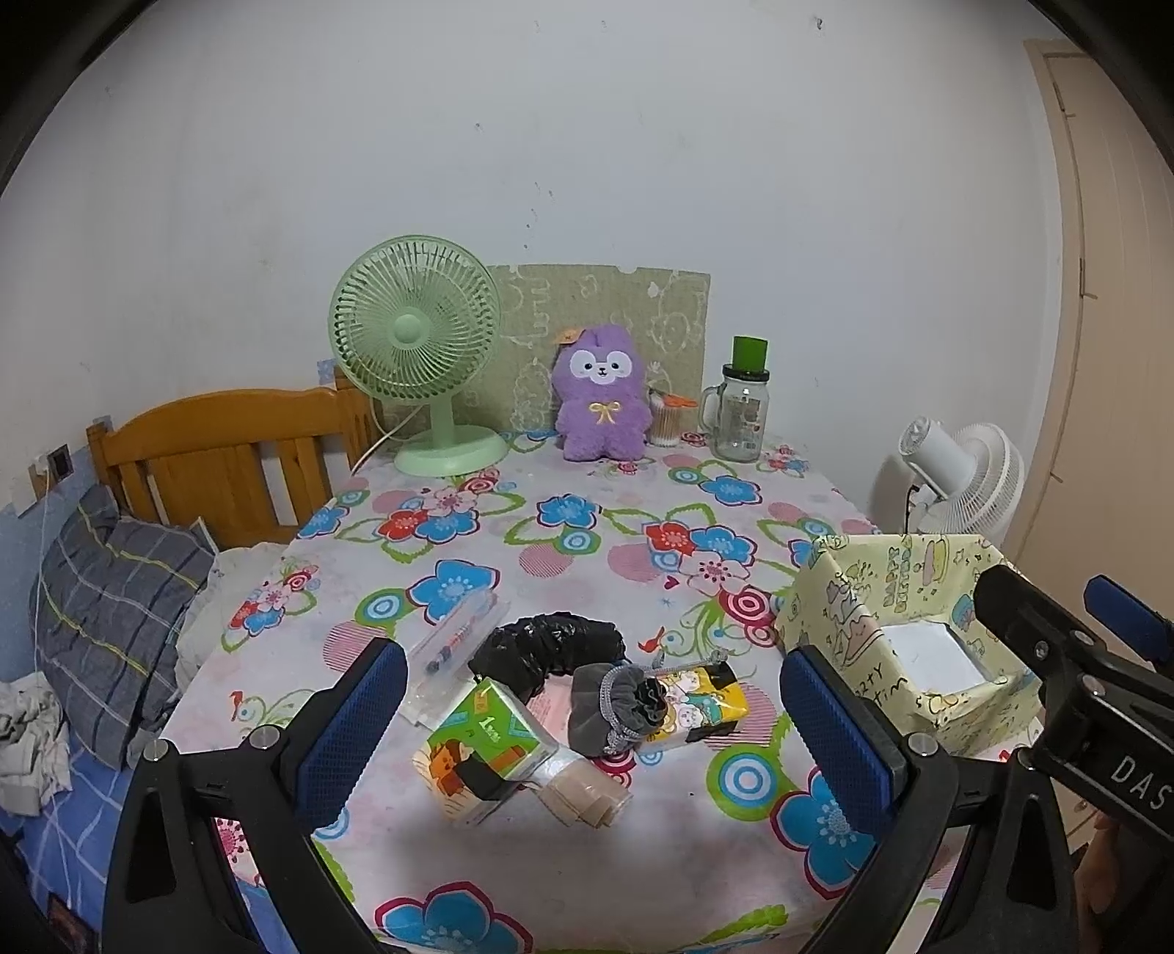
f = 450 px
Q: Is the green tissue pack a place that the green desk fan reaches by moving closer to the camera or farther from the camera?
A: closer
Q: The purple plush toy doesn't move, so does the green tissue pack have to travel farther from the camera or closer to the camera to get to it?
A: farther
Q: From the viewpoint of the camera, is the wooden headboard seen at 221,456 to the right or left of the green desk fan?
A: left
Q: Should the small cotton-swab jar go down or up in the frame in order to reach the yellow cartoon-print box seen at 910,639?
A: down
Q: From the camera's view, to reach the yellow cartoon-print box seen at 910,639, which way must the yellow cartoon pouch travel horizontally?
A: right
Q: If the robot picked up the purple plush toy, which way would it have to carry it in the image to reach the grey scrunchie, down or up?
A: down
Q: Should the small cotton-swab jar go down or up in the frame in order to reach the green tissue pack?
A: down
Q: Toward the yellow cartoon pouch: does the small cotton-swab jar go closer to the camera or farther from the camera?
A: closer
